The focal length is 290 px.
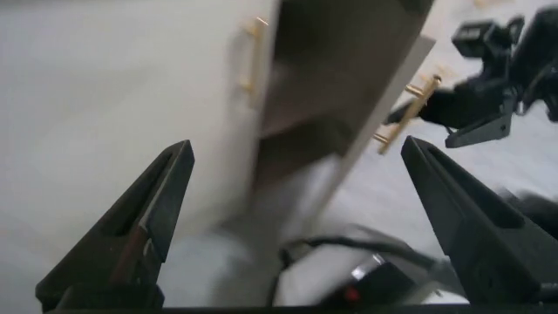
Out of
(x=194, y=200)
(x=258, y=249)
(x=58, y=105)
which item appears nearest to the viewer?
(x=58, y=105)

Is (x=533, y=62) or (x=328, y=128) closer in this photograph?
(x=533, y=62)

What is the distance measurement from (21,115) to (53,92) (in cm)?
3.9

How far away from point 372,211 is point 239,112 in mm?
719

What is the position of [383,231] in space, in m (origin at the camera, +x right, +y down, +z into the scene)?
(0.362, 0.251, 0.978)

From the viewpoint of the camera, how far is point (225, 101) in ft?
1.451

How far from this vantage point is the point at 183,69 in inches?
13.68

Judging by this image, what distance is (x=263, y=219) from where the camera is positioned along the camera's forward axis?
926 millimetres

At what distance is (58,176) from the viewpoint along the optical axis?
359 mm

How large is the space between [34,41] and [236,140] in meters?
0.338

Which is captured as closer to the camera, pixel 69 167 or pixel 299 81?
pixel 69 167

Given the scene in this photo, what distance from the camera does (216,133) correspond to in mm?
487

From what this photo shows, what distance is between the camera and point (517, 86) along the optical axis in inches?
13.93

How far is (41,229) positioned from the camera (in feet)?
1.346

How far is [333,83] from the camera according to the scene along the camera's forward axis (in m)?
0.736

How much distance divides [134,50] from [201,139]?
0.198 meters

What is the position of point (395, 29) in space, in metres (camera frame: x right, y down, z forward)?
(0.264, -0.292, 0.637)

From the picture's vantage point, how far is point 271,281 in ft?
2.703

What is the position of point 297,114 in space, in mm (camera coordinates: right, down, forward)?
(44, -100, 645)

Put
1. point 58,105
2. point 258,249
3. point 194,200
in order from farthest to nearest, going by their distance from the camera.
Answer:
point 258,249 → point 194,200 → point 58,105

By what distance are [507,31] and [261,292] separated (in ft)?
2.560

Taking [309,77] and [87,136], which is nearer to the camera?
[87,136]

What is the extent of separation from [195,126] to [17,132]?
20.9 centimetres
